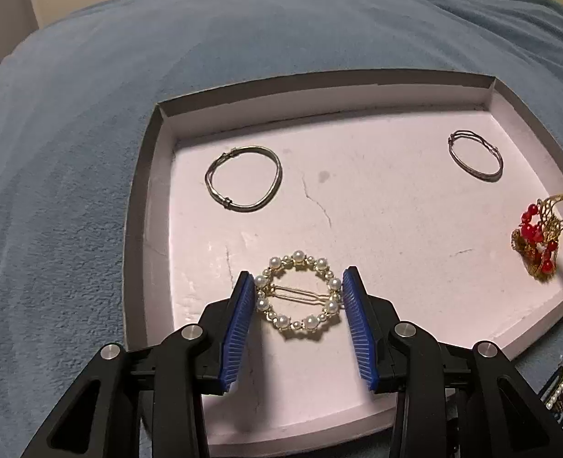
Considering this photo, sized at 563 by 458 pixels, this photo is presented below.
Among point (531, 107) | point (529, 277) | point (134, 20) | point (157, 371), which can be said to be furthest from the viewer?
point (134, 20)

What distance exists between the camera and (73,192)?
0.540ft

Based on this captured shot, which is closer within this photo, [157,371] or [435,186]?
[157,371]

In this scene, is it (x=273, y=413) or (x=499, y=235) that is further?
(x=499, y=235)

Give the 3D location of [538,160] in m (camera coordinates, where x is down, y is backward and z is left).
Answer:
(-0.054, -0.161, -0.216)

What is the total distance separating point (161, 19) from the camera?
38.1 cm

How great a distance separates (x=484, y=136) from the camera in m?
0.186

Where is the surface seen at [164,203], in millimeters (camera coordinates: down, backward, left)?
(-14, -156, 69)

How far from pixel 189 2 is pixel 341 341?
67.5 cm

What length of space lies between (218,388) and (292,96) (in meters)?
0.173

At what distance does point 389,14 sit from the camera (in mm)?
342

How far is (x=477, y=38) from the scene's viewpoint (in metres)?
0.332

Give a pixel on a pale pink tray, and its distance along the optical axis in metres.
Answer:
(153, 198), 0.145 metres

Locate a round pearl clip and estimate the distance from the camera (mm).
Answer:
[297,297], 131 mm

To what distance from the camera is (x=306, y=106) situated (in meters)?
0.185

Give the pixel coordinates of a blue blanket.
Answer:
(48, 134)

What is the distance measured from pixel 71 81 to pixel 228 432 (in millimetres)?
428

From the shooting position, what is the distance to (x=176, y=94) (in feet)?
0.714

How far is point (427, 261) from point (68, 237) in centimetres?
21.9

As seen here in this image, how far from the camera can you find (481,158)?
17.4 cm

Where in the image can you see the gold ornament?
(536, 239)
